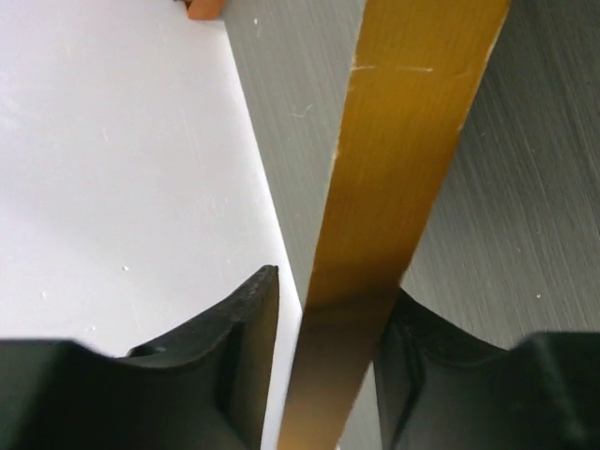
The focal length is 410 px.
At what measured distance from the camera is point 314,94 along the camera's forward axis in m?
0.492

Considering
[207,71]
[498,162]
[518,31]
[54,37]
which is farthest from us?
[207,71]

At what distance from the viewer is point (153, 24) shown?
0.666 m

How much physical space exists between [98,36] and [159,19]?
10.0 cm

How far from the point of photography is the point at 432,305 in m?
0.389

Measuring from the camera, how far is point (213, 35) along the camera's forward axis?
2.316 ft

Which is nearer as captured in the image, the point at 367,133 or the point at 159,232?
the point at 367,133

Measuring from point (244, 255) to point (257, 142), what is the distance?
184mm

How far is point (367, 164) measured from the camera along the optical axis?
73 mm

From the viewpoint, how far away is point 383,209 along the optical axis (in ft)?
0.251

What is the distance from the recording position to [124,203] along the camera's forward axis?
0.602m

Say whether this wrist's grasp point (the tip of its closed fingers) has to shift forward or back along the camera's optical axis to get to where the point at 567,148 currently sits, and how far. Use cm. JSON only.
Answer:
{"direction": "forward", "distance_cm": 9.7}

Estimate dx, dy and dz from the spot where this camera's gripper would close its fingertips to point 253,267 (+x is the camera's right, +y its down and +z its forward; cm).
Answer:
(-8.2, 5.0, 51.2)

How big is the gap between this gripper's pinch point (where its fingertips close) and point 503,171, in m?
0.209

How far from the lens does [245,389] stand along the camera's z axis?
9.2cm

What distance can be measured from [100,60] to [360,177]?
67.2cm

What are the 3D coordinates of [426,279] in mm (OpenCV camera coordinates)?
(124, 54, 389)

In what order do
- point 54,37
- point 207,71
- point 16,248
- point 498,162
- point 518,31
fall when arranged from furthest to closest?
1. point 207,71
2. point 54,37
3. point 16,248
4. point 498,162
5. point 518,31

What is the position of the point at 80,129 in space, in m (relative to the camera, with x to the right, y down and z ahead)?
(-0.312, -0.135, 0.597)

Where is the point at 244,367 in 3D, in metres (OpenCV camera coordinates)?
(-0.012, 0.032, 0.092)

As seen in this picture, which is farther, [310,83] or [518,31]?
[310,83]

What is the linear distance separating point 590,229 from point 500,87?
11.4 cm

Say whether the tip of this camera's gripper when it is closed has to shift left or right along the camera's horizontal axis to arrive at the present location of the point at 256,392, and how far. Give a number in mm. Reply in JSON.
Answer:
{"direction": "left", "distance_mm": 20}

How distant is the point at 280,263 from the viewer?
2.223 ft

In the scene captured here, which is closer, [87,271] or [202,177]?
[87,271]

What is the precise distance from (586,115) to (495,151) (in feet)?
0.219

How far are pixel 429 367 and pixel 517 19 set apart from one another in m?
0.278
